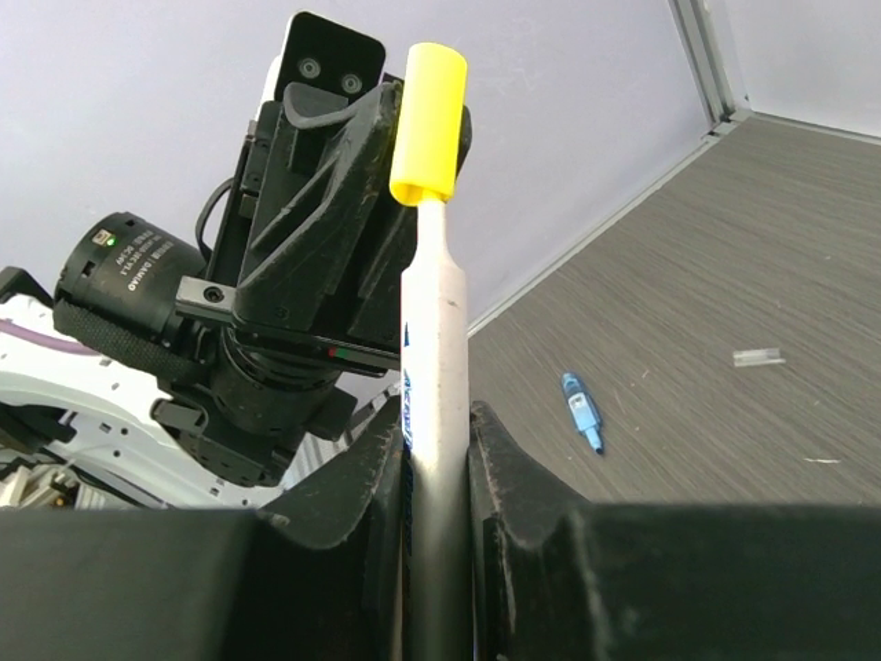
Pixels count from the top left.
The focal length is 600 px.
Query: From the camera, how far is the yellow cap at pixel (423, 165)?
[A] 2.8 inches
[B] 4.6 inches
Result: B
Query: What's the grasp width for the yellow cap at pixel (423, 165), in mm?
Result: 13 millimetres
